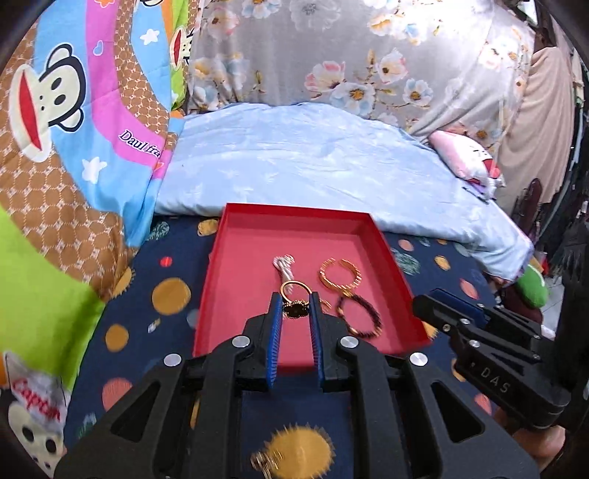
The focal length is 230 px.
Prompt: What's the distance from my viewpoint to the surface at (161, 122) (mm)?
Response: The camera is 447 mm from the surface at (161, 122).

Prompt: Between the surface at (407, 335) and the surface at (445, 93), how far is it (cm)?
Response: Just about 119.9 cm.

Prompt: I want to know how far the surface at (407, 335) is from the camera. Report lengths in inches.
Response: The surface at (407, 335) sits about 9.3 in away.

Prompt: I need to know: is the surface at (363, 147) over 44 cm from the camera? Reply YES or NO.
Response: YES

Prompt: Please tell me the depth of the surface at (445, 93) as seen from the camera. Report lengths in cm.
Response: 78.0 cm or so.

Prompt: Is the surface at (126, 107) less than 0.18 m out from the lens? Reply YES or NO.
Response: NO

